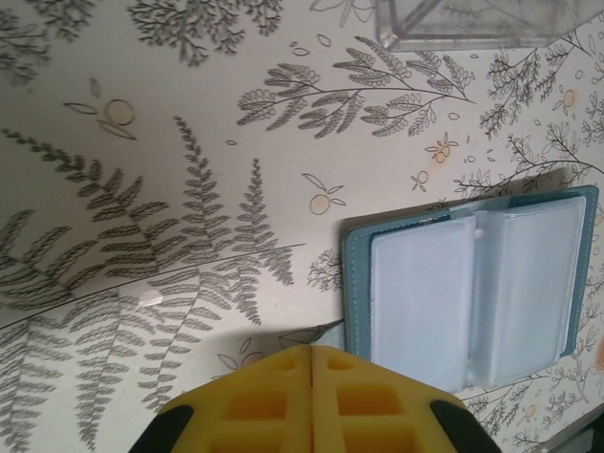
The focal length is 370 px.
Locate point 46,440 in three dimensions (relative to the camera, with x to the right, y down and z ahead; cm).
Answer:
(-8.0, 6.7, 11.6)

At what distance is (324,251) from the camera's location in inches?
5.83

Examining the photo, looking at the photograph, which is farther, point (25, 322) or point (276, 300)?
point (276, 300)

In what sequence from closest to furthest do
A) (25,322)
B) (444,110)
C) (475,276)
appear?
1. (25,322)
2. (444,110)
3. (475,276)

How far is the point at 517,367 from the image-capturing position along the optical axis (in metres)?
0.196

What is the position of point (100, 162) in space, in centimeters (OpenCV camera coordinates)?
(-5.8, -1.8, 10.7)

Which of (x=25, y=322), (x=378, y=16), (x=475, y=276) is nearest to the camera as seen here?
(x=25, y=322)

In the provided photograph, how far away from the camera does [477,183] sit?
17.9cm

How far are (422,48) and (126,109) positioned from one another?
11.4 centimetres

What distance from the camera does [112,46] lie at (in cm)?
10.2

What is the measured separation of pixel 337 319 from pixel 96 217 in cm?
10.0

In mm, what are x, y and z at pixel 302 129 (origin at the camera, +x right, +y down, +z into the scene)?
(0, -35, 133)

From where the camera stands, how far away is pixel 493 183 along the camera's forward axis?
0.185m

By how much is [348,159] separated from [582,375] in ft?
0.887

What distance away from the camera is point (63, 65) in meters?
0.098

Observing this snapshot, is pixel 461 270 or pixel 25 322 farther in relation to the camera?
pixel 461 270

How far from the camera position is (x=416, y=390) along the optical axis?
67 millimetres

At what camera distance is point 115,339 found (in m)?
0.119

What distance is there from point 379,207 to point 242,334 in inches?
2.95

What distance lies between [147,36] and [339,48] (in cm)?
6.4

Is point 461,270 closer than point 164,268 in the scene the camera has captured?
No

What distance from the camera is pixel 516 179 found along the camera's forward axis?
0.630 ft

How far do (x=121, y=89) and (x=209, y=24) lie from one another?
0.108 feet
